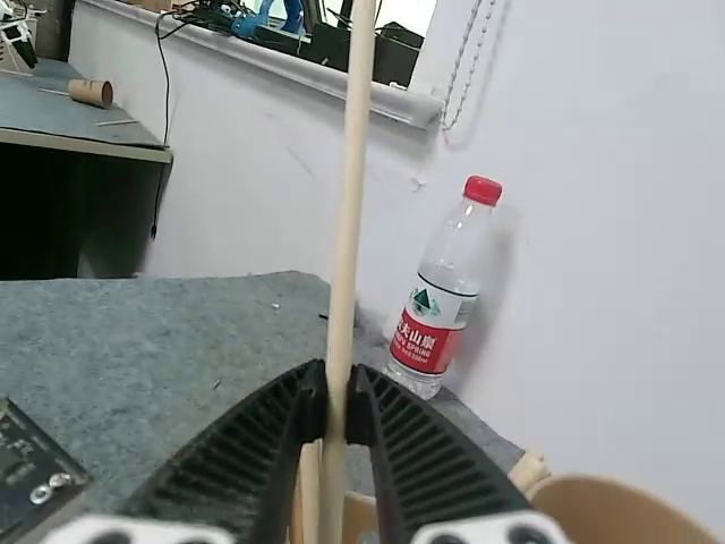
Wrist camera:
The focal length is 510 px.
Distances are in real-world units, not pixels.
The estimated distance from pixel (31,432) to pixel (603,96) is 53.4 cm.
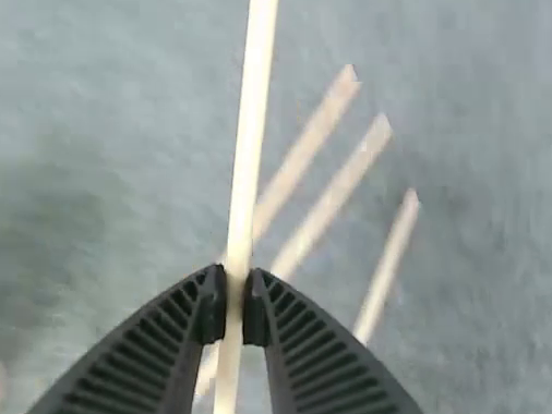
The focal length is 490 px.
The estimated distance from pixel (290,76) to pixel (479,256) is 14.7 cm.
